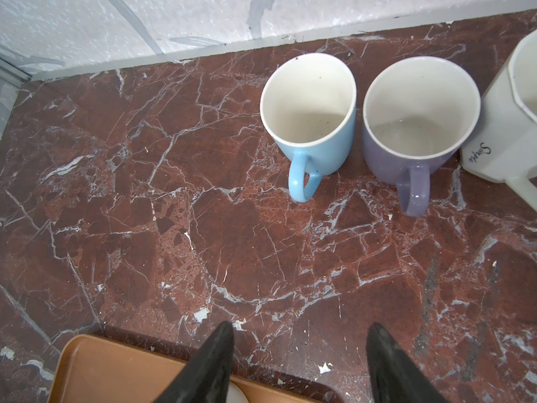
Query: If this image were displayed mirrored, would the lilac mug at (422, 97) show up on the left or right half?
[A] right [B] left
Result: B
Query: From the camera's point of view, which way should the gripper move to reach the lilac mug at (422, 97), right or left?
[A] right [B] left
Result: A
